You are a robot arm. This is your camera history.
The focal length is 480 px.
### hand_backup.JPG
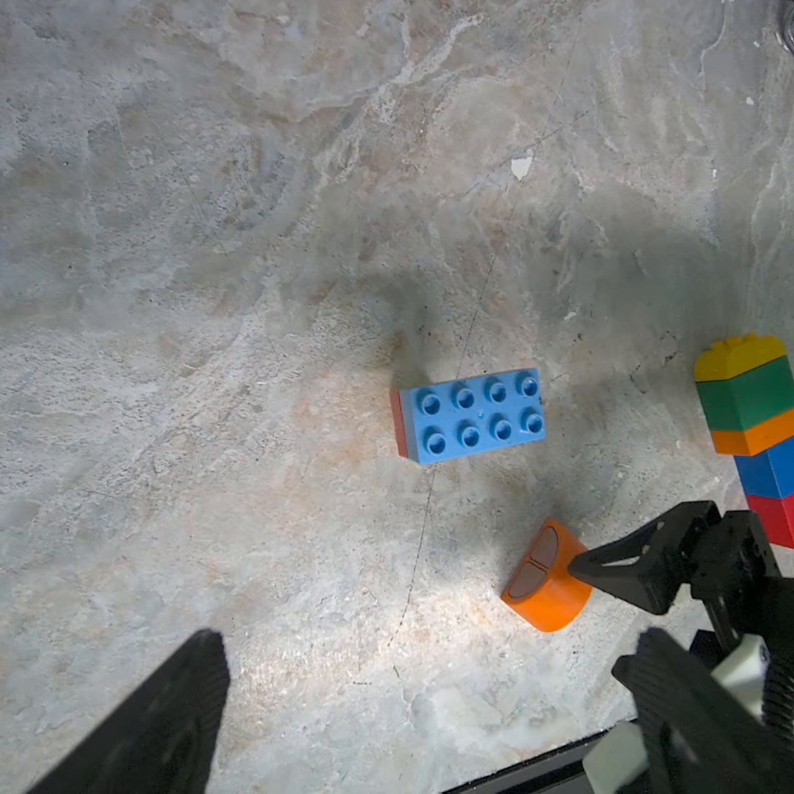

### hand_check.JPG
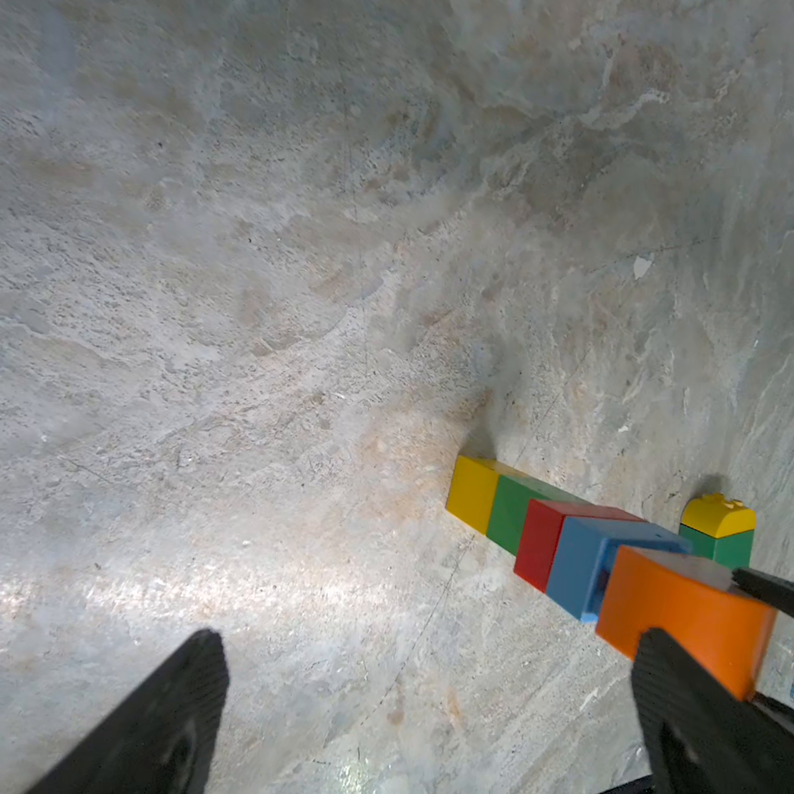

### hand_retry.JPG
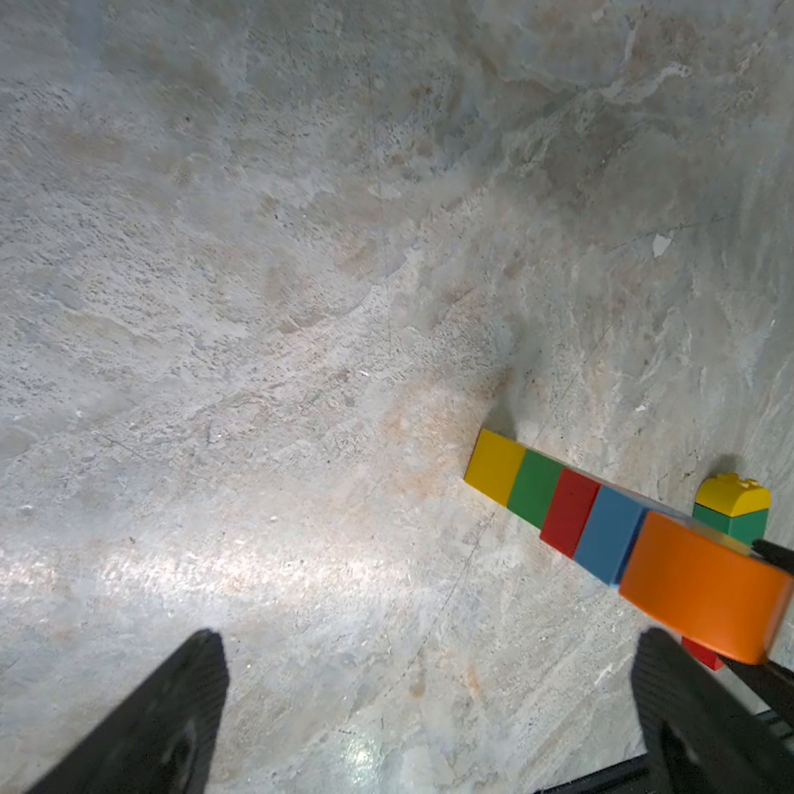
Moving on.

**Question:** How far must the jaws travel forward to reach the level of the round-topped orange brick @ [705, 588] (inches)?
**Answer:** approximately 2.1 inches

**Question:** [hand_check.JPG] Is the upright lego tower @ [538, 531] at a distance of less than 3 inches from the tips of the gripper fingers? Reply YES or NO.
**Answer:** NO

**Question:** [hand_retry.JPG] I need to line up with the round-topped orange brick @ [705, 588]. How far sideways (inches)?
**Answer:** right: 3.7 inches

